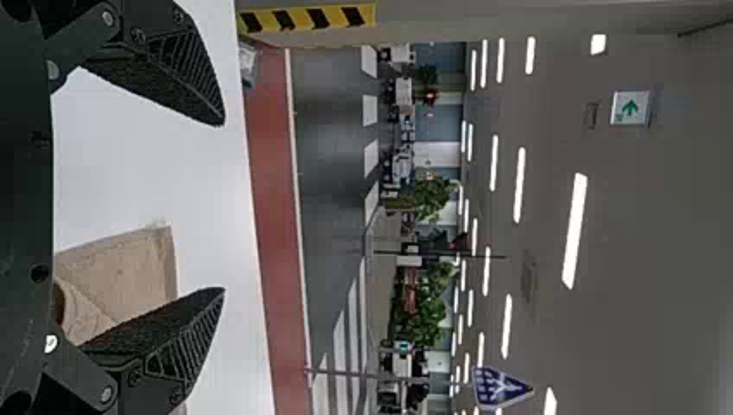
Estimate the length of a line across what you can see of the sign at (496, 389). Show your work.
Physical span ~ 49.0 cm
Opposite edges: (474, 389), (533, 389)
Apparent span = 533 - 474 = 59 px
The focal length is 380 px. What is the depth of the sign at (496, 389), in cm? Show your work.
Depth = focal length * physical span / apparent span = 380 * 49.0 / 59 = 315.6 cm
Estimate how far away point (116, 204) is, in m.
0.316
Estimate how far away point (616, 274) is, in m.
3.127
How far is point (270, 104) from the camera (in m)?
2.748
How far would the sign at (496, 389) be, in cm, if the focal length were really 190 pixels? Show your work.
Depth = focal length * physical span / apparent span = 190 * 49.0 / 59 = 157.8 cm
